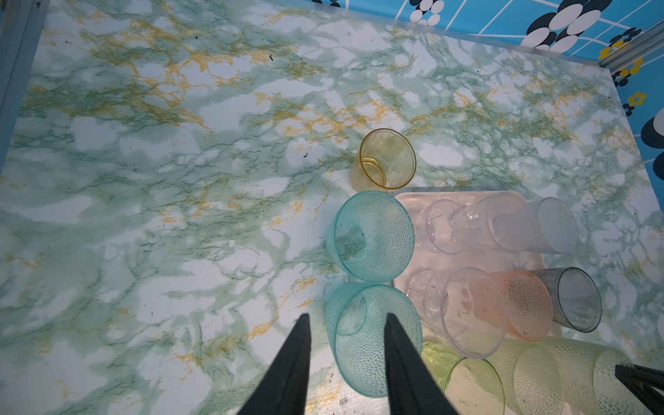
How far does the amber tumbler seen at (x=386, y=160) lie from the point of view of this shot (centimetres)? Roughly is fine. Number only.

36

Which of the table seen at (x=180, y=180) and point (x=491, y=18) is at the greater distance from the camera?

point (x=491, y=18)

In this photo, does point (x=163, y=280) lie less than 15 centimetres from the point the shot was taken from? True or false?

false

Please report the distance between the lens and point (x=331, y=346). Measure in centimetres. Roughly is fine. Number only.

19

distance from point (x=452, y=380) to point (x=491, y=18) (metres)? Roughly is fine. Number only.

0.63

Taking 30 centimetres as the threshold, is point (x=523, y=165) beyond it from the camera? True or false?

true

